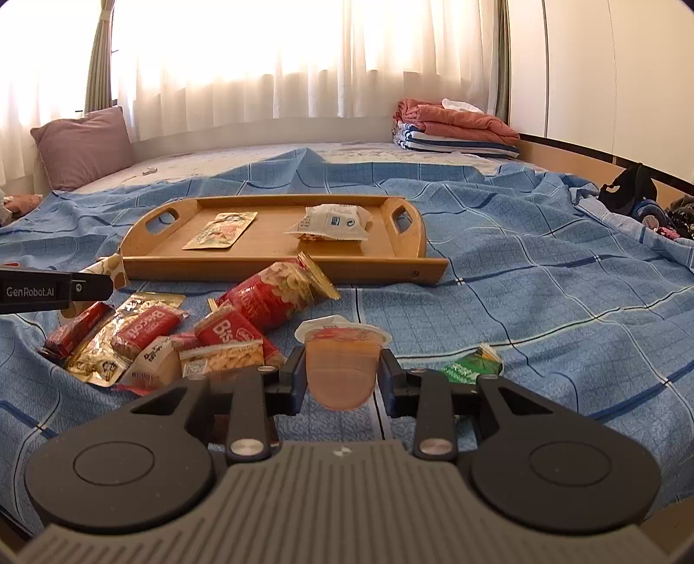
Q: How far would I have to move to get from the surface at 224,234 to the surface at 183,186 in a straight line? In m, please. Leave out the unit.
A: 0.305
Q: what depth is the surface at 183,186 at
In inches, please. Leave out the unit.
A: 23.5
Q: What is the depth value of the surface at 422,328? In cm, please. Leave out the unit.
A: 24.0
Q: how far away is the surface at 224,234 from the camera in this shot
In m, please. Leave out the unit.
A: 0.390
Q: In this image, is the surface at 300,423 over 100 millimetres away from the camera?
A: yes
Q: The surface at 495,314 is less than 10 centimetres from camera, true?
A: no
